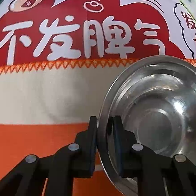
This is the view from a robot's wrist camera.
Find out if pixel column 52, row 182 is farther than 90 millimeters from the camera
no
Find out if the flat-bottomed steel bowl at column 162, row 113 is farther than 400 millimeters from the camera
no
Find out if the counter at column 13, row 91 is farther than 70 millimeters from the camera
yes
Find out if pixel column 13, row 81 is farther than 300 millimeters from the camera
no
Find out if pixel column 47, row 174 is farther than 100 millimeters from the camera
no
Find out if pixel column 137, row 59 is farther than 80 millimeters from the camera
yes
